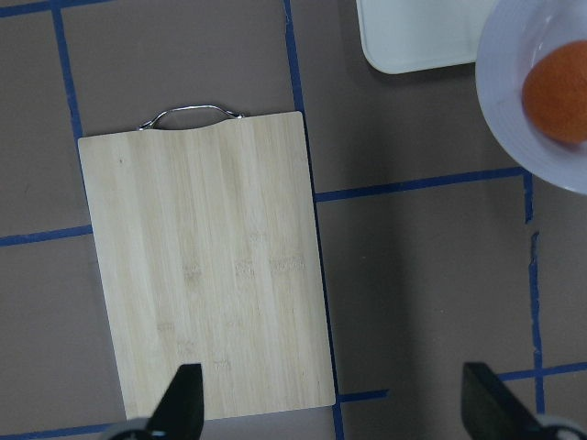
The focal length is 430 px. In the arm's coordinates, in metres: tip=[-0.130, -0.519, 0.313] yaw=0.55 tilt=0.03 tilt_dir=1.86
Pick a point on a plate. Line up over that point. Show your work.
Plate: pixel (525, 29)
Going straight down, the gripper lands at: (306, 250)
Error right in the picture: about 0.198 m
Error up in the picture: about 0.210 m
Picture right, in the arm's axes = (cos(yaw), sin(yaw)) = (cos(0.55), sin(0.55)) = (0.853, 0.523)
Picture up, in the arm's axes = (-sin(yaw), cos(yaw)) = (-0.523, 0.853)
Move = error right * picture right + error up * picture up = 0.198 * (0.853, 0.523) + 0.210 * (-0.523, 0.853) = (0.059, 0.283) m
Goal = tip + move = (-0.130, -0.519) + (0.059, 0.283) = (-0.071, -0.236) m
Length of the move = sqrt(0.059^2 + 0.283^2) = 0.289 m
Lined up before moving (within 0.02 m)? 0.289 >= 0.02, so no
